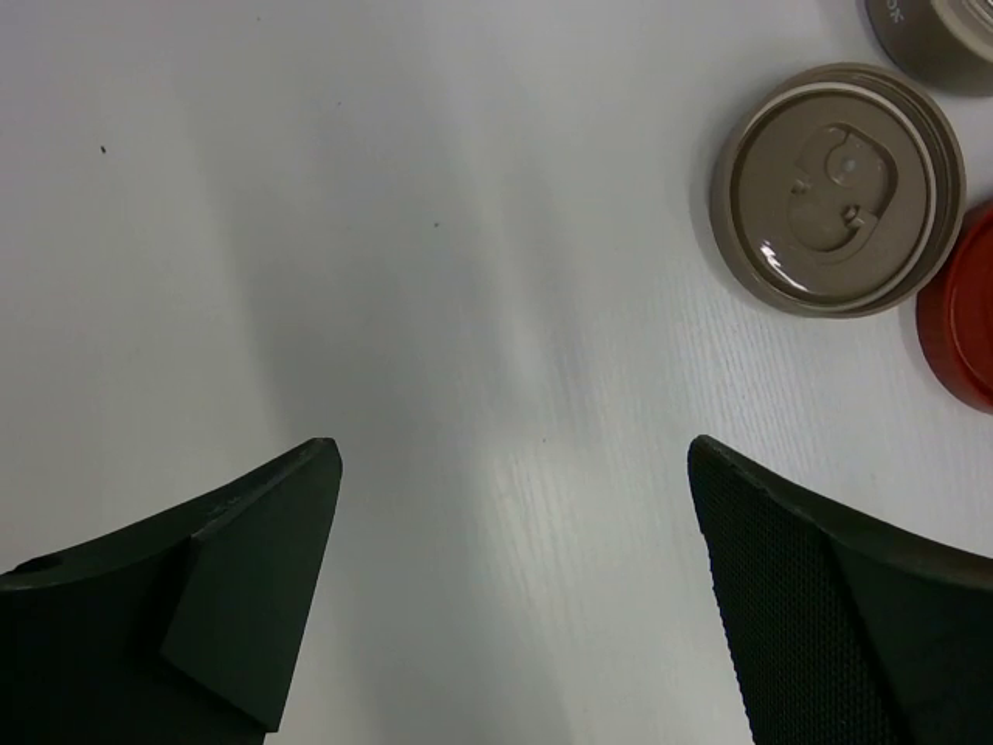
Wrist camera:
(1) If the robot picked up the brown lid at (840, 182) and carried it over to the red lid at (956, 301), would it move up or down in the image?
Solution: down
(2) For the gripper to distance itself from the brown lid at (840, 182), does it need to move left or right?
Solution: left
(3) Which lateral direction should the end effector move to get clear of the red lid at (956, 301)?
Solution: left
